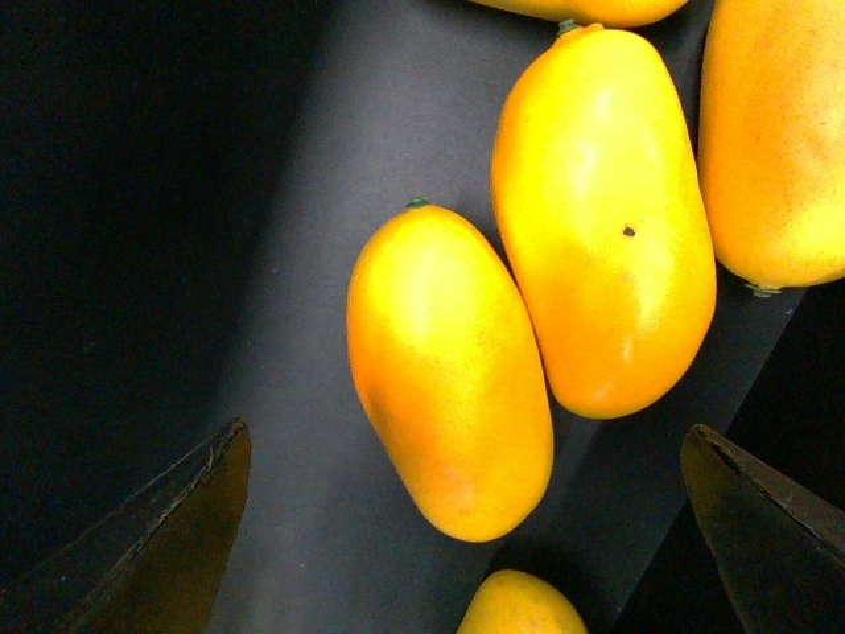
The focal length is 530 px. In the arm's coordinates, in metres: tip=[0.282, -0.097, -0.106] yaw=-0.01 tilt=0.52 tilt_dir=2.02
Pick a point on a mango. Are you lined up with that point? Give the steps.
Mango: at (449, 369)
Going straight down, the gripper lands at: (493, 395)
Error right in the image ≈ -0.011 m
Error up in the image ≈ 0.008 m
Image right, in the arm's axes = (cos(yaw), sin(yaw)) = (cos(-0.01), sin(-0.01)) = (1.000, -0.010)
Image up, in the arm's axes = (-sin(yaw), cos(yaw)) = (0.010, 1.000)
Move = error right * image right + error up * image up = -0.011 * (1.000, -0.010) + 0.008 * (0.010, 1.000) = (-0.011, 0.008) m
Target = tip + move = (0.282, -0.097) + (-0.011, 0.008) = (0.271, -0.089) m
Distance to move = sqrt((-0.011)^2 + 0.008^2) = 0.014 m
Lined up (within 0.02 m)? 0.014 < 0.02, so yes
